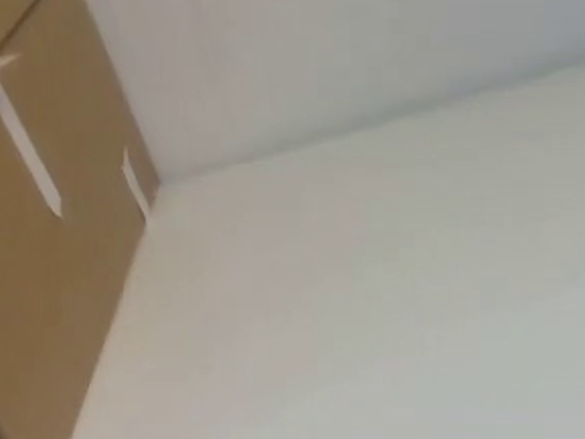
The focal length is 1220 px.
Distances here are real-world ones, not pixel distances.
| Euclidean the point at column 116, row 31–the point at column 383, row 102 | 13.7 cm |
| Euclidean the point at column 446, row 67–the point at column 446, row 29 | 2.0 cm |
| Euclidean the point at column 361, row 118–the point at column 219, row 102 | 7.3 cm |
